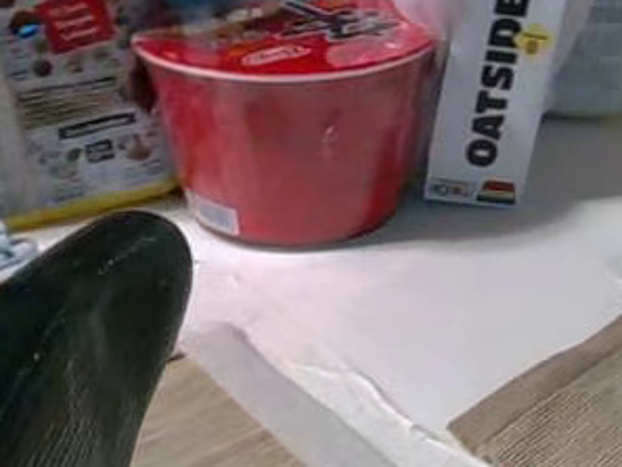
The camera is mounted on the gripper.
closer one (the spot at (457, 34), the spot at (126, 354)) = the spot at (126, 354)
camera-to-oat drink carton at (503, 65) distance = 355 mm
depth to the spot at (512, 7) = 341 mm
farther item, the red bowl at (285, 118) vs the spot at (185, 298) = the red bowl at (285, 118)
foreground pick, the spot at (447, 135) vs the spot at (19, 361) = the spot at (19, 361)
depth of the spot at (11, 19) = 345 mm
